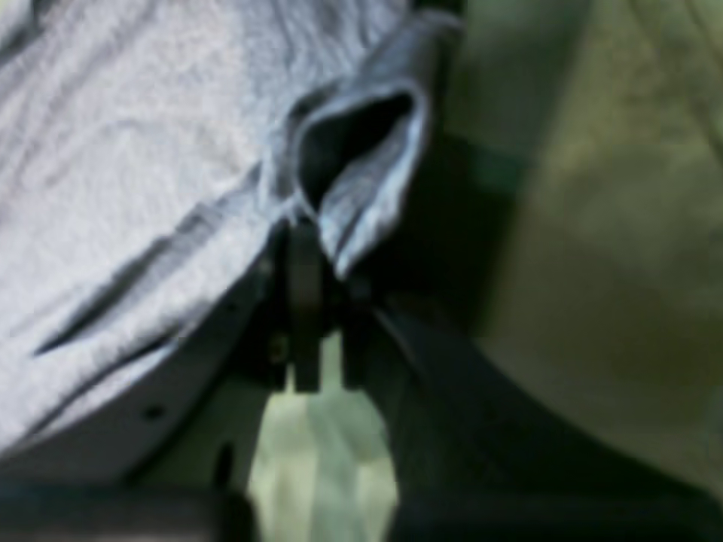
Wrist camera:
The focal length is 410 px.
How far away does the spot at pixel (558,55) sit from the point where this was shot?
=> about 13.1 cm
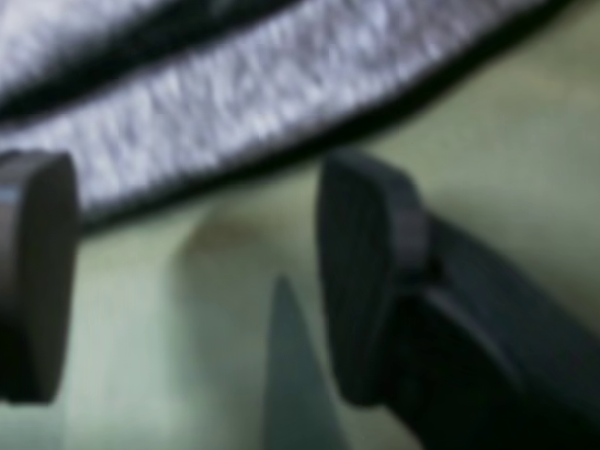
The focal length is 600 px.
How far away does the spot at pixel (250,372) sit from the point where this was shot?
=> about 14.3 cm
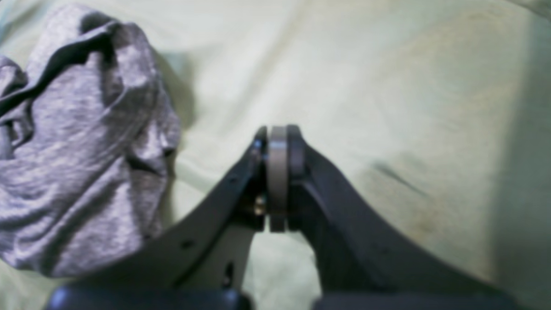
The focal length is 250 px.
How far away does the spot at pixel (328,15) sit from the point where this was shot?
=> about 23.3 cm
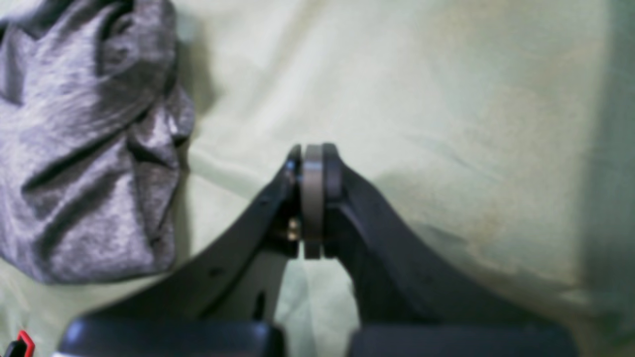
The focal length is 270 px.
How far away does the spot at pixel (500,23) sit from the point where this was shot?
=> about 17.2 cm
